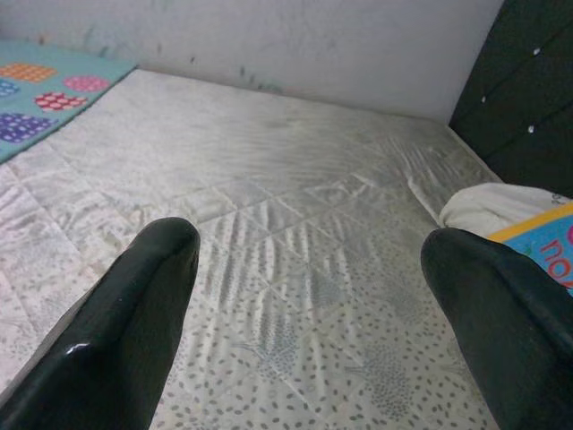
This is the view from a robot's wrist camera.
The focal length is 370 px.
Prompt: How far back from the lens is the spot at pixel (46, 56)?
A. 122.8 cm
B. 233.6 cm
Response: A.

Prompt: I want the depth gap: how far behind the spot at pixel (157, 382) is the spot at pixel (399, 155)?
A. 187.1 cm
B. 106.0 cm
Response: B.

Prompt: Of the spot at pixel (328, 343) and the spot at pixel (236, 83), which has the smaller depth?
A. the spot at pixel (328, 343)
B. the spot at pixel (236, 83)
Response: A.

Prompt: Tell me the distance from the viewpoint to the spot at pixel (372, 310).
A. 59.5 cm
B. 28.6 cm
C. 19.8 cm
D. 41.3 cm
Response: A.

Prompt: how far away is the spot at pixel (312, 318) from the camera in this shot
A. 55.6 cm
B. 113.5 cm
Response: A.

